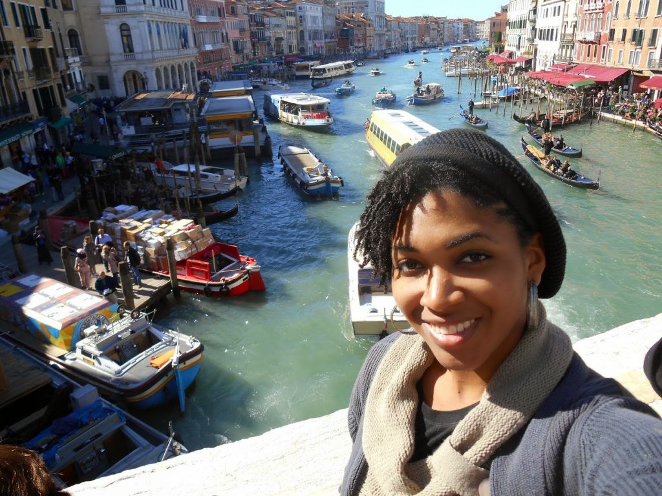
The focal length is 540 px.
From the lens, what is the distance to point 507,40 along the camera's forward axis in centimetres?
7500

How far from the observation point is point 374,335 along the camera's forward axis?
1009 cm

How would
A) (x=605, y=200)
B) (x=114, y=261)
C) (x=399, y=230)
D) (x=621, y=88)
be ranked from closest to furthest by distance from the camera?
1. (x=399, y=230)
2. (x=114, y=261)
3. (x=605, y=200)
4. (x=621, y=88)

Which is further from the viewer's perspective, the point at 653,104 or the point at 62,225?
the point at 653,104

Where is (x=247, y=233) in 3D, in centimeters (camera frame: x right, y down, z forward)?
(-272, -47, 1747)

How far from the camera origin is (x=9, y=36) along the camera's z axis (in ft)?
67.7

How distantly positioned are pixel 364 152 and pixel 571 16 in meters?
30.5

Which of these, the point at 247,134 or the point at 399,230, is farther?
the point at 247,134

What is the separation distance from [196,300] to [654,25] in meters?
33.1

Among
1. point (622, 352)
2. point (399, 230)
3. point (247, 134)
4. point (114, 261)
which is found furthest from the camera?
point (247, 134)

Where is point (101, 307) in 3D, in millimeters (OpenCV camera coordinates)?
(-4217, 1085, 9875)

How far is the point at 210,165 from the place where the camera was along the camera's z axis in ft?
87.6

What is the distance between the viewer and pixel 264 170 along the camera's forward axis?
25672mm

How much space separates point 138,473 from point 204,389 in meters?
6.49

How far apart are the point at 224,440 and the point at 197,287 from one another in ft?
16.2

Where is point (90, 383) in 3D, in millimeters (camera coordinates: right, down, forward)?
(-4016, 2265, 9000)

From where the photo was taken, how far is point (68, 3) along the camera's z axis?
3503 centimetres

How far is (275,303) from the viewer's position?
1264 centimetres

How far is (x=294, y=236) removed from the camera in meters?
17.0

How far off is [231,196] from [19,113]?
842cm

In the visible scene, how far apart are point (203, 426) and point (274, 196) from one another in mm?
13462

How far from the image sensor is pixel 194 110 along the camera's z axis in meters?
33.8

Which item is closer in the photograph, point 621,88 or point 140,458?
point 140,458
